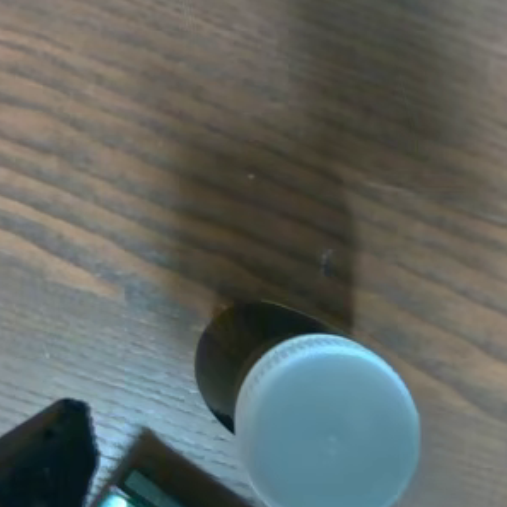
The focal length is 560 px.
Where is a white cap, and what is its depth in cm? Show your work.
Pixel: (328, 431)
Opposite edges: (236, 432), (419, 432)
Size in the image = 419 − 236 = 183 px
Physical size ≈ 2.9 cm
Depth = focal length × physical size / size in the image = 560 × 2.9 / 183 = 8.9 cm
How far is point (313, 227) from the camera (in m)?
0.20
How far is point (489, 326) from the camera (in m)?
0.21
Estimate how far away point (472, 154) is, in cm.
21.4
